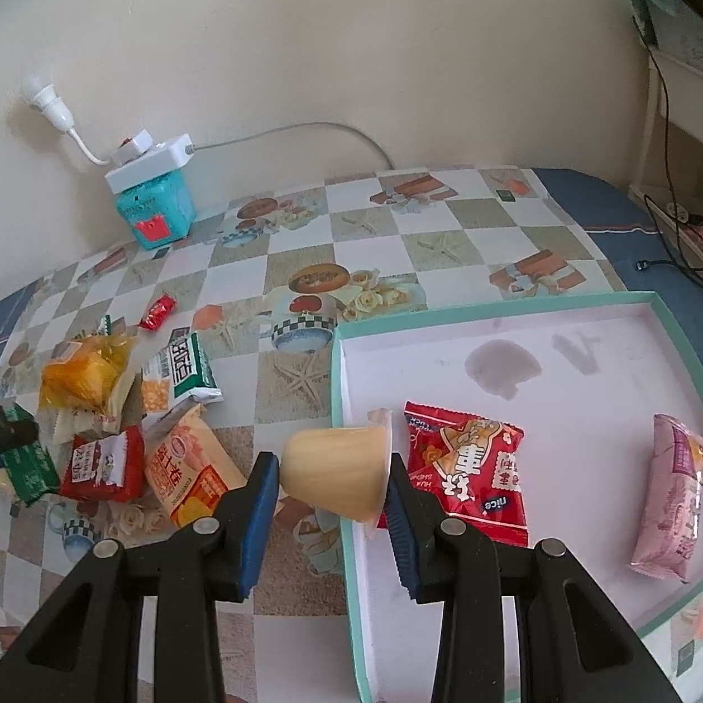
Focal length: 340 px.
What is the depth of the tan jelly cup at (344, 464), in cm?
11.5
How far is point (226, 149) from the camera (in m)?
0.36
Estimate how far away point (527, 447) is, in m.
0.18
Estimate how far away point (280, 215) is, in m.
0.38
